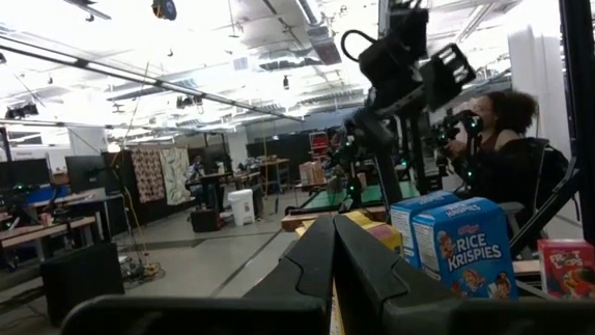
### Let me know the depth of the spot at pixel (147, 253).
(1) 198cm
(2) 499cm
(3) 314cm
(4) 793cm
(2)

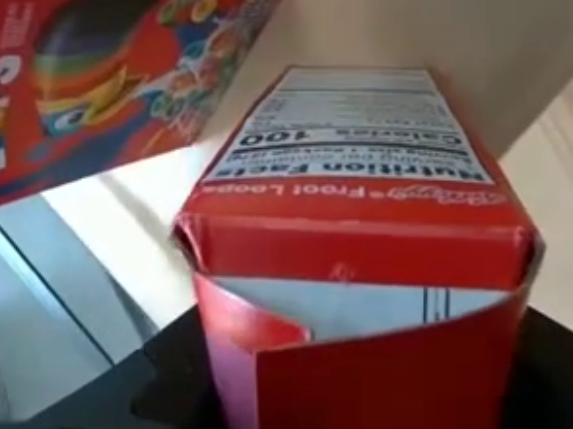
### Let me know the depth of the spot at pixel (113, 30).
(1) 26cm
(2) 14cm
(2)

